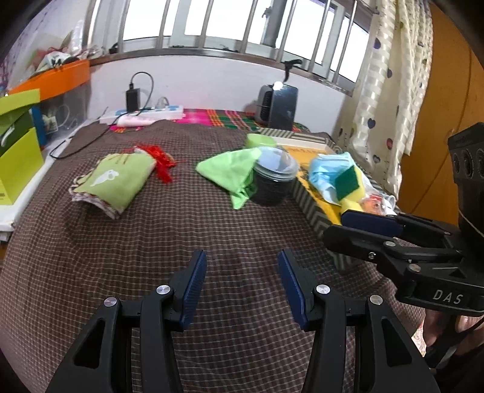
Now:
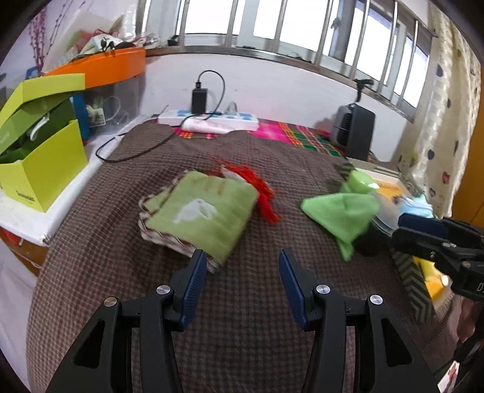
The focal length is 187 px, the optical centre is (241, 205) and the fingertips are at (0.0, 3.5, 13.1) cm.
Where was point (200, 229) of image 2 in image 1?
[105, 187]
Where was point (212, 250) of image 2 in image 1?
[112, 200]
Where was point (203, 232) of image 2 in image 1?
[106, 188]
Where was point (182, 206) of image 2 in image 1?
[98, 176]
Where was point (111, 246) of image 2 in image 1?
[54, 214]
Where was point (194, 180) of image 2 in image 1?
[110, 158]
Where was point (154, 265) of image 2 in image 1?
[79, 219]
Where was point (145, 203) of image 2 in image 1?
[78, 180]
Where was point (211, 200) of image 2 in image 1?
[117, 169]
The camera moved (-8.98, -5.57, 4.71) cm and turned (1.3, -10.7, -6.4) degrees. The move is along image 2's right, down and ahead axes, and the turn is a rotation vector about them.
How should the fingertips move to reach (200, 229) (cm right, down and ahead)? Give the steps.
Match in image 1: (105, 187)
Lens distortion: too large to triangulate
Estimated depth ≈ 16.3 cm
Right of the camera = (x − centre x) × depth / focal length = (200 − 241) × 16.3 / 187 = -3.6 cm
Down from the camera = (y − centre y) × depth / focal length = (229 − 205) × 16.3 / 187 = 2.1 cm
From the fingertips = (right, down, depth) − fingertips = (-3.6, 2.1, 16.3) − (0.0, 3.5, 13.1) = (-3.6, -1.4, 3.2) cm
Between the fingers? no
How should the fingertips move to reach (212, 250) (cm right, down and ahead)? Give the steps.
Match in image 1: (112, 200)
Lens distortion: too large to triangulate
Estimated depth ≈ 15.6 cm
Right of the camera = (x − centre x) × depth / focal length = (212 − 241) × 15.6 / 187 = -2.4 cm
Down from the camera = (y − centre y) × depth / focal length = (250 − 205) × 15.6 / 187 = 3.8 cm
From the fingertips = (right, down, depth) − fingertips = (-2.4, 3.8, 15.6) − (0.0, 3.5, 13.1) = (-2.4, 0.3, 2.5) cm
Between the fingers? no
